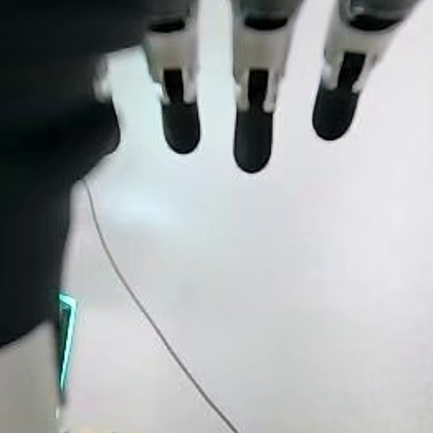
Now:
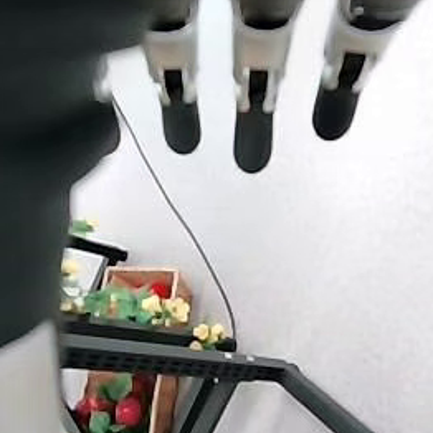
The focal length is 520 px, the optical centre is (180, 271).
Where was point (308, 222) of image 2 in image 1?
[341, 408]
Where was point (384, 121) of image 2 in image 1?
[380, 302]
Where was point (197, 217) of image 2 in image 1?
[236, 413]
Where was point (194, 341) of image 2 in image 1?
out of view
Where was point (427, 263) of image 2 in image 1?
out of view
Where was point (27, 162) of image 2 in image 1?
on the gripper
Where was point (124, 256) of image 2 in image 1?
out of view
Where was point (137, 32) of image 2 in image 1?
on the gripper
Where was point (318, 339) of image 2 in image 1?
out of view
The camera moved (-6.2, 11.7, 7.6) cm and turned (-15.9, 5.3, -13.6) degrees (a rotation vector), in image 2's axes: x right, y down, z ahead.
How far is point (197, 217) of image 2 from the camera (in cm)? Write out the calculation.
In image 1: (236, 413)
Lens distortion: small
With the camera's turn undone = (236, 413) rotated by (15.9, -5.3, 13.6) degrees = (170, 269)
Parallax in y = 269 - 217 = 52 px
Pixels from centre = 269 - 271 = -2 px
Depth = (focal length * move down - pixels from centre * move ahead) / parallax = (520 * 11.7 - (-2) * 7.6) / 52 = (6084 - (-15.2)) / 52 = 6099.2 / 52 = 117.3 cm
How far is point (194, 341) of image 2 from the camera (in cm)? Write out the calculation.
In image 1: out of view, so can't triangulate
Estimated depth: about 87.7 cm
